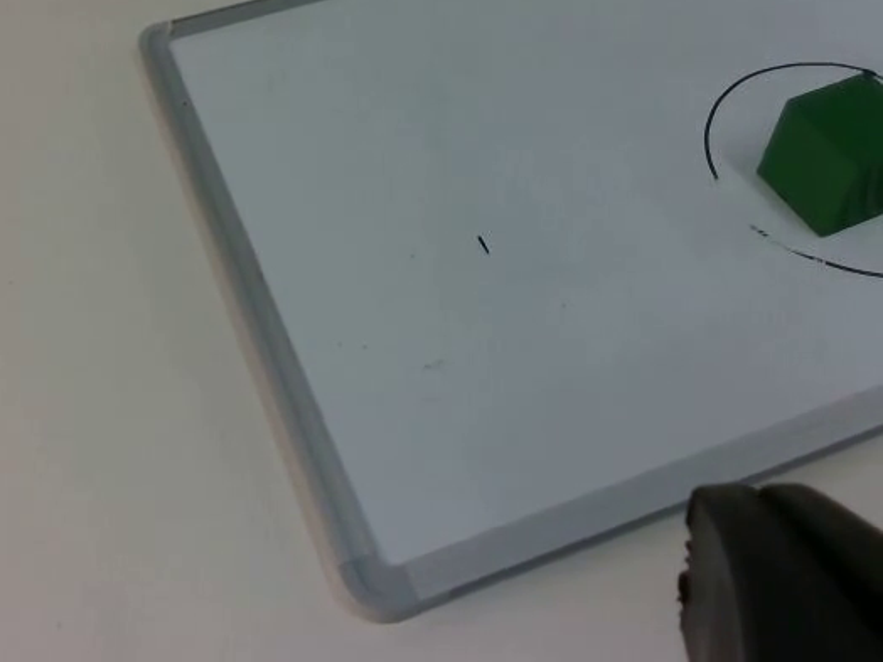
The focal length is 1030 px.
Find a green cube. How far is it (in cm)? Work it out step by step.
Location: (821, 164)
Edge pixels: (820, 90), (820, 234)
Size in the image = 234 - 90 = 144 px
True size ≈ 6.8 cm
Depth = focal length · true size / size in the image = 1030 · 6.8 / 144 = 48.6 cm
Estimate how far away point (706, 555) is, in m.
0.110
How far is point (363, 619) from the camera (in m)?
0.388
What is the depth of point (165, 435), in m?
0.445
